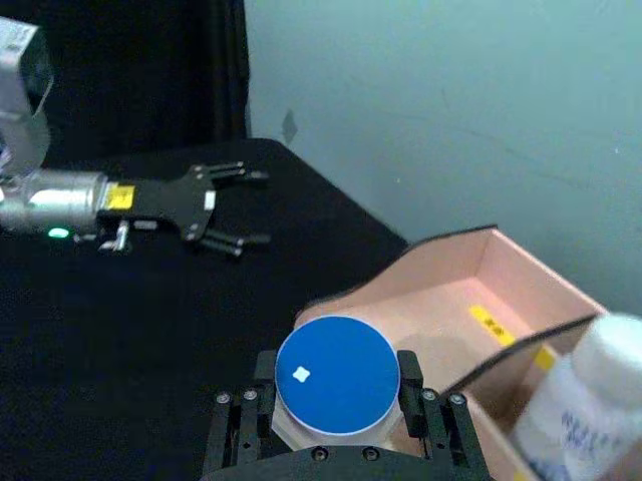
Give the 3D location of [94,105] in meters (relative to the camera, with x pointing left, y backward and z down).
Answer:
(0.473, -0.828, -0.286)

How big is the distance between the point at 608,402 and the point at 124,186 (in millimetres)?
372

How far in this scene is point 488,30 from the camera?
38.2cm

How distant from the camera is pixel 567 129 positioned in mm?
341

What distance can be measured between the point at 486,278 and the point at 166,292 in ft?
1.120

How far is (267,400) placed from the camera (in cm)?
13.8

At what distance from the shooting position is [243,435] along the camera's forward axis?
0.121 metres

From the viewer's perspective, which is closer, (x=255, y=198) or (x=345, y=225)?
(x=345, y=225)

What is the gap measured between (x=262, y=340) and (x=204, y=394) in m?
0.079

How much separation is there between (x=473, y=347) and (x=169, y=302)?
31.7cm

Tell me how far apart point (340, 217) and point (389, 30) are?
0.266 m

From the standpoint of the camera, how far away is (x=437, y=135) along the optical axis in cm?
47.2

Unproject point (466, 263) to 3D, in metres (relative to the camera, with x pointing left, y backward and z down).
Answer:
(-0.135, -0.359, 0.020)

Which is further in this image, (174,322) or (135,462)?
(174,322)

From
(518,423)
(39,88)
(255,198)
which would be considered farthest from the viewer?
(255,198)

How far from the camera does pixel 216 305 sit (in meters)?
0.441

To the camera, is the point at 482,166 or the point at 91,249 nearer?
the point at 482,166

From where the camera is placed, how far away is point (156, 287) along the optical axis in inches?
17.97

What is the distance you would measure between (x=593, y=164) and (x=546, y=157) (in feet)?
0.136

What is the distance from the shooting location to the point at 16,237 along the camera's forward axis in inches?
20.33

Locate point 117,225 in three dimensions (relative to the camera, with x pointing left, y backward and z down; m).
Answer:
(0.178, -0.348, -0.013)

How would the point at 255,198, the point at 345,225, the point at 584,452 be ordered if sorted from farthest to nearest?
the point at 255,198
the point at 345,225
the point at 584,452

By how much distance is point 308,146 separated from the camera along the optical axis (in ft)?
2.502
